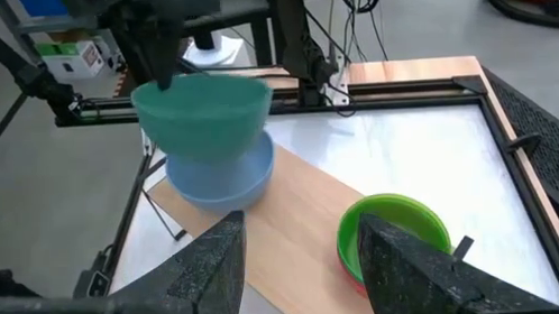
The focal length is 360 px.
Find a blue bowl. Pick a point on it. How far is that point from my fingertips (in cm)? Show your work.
Where the fingertips would meet: at (304, 227), depth ≈ 10.9 cm
Blue bowl: at (221, 186), depth ≈ 47.2 cm
Forward = object depth - fingertip depth = 47.2 - 10.9 = 36.3 cm
Right of the fingertips ≈ -7.3 cm
Down from the fingertips ≈ 0.9 cm
Total distance = sqrt(forward^2 + right^2 + down^2) = sqrt(36.3^2 + (-7.3)^2 + 0.9^2) = 37.0 cm
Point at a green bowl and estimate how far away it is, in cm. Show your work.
Pixel: (201, 118)
Edges: (138, 118), (265, 118)
Size in pixels = 265 - 138 = 127 px
Physical size ≈ 12.5 cm
Depth = focal length * physical size / size in pixels = 360 * 12.5 / 127 = 35.4 cm
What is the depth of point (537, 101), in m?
2.022
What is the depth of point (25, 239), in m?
1.868
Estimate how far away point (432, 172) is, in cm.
70.0
